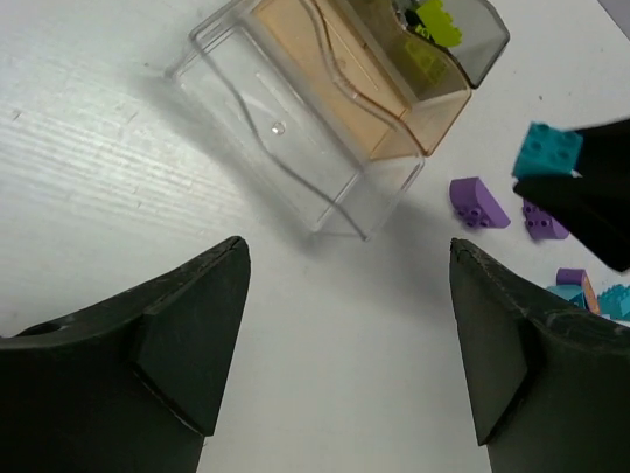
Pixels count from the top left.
### Of the statements the cyan lego at pixel 551,151 is nearer or the lime green lego at pixel 436,20 is nearer, regarding closeness to the lens, which one is an error?
A) the cyan lego is nearer
B) the lime green lego is nearer
B

### Making a two-panel strip of the lime green lego at pixel 436,20 and the cyan lego at pixel 551,151 arranged as they are in the photo, which panel goes on the left, the lime green lego at pixel 436,20 or the cyan lego at pixel 551,151?
A) the cyan lego
B) the lime green lego
B

### If the camera were centred on the cyan lego at pixel 551,151 and should pan to centre the lime green lego at pixel 436,20, which pan direction would be an error, right or left?
A) left
B) right
B

### Nudging the purple half-round lego at pixel 478,209 so it sits further from the image's vertical centre line means moving it which way, left or right?
A) right
B) left
A

### Suppose the purple half-round lego at pixel 478,209 gets flicked horizontally so it crosses the whole picture before leaving. Does it go left or right?
A) left
B) right
A

